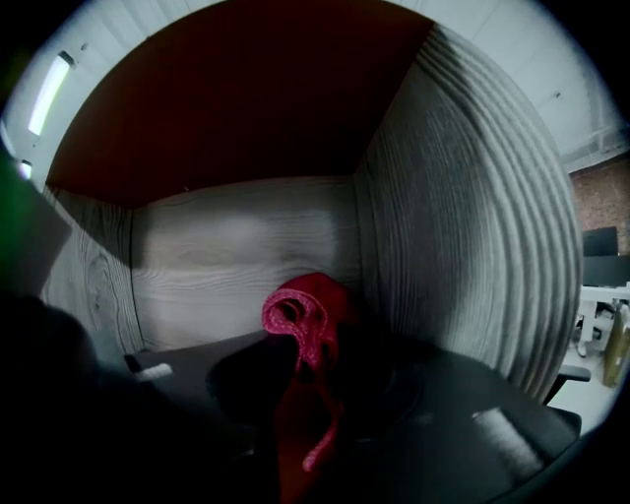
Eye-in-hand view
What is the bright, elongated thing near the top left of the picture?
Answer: It is a ceiling light that is switched on.
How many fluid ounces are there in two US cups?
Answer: 16 fluid ounces
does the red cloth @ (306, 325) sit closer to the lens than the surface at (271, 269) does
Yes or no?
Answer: Yes.
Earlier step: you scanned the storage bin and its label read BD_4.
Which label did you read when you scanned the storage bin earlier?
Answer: BD_4
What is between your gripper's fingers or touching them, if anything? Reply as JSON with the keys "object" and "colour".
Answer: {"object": "soft fabric-like item with a cord", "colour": "red"}
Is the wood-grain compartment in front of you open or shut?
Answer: The compartment is open at the front.
